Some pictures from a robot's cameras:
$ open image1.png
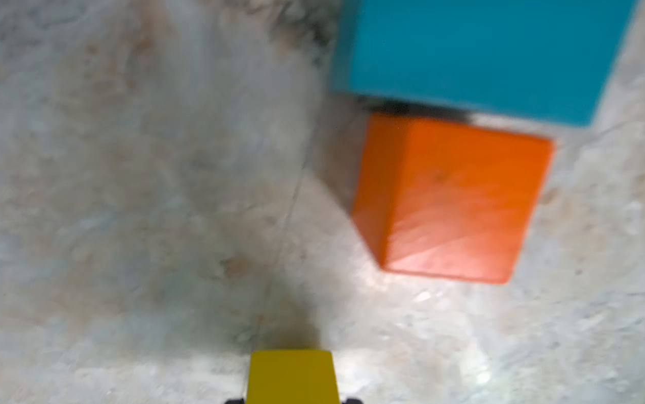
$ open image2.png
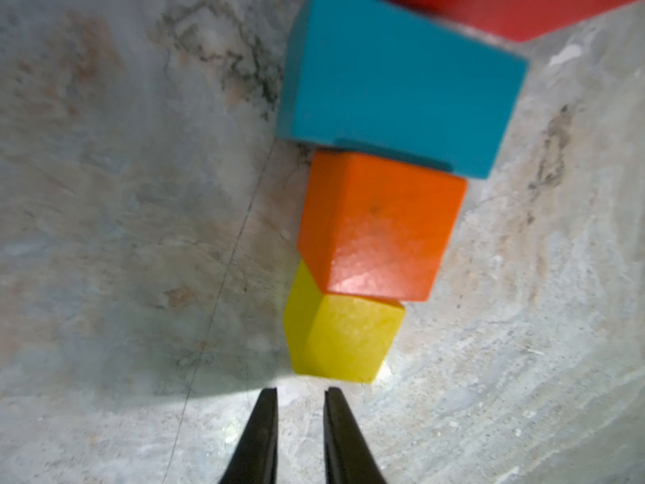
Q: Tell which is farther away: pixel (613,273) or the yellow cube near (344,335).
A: pixel (613,273)
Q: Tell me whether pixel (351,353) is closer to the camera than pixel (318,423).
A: Yes
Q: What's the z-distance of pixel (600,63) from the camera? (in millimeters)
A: 97
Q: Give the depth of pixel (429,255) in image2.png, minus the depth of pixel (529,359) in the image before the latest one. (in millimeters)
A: -55
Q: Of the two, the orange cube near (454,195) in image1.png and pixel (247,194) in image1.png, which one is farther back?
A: pixel (247,194) in image1.png
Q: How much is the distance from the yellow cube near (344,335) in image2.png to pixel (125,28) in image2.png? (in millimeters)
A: 86
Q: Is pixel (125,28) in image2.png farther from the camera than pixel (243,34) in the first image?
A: No
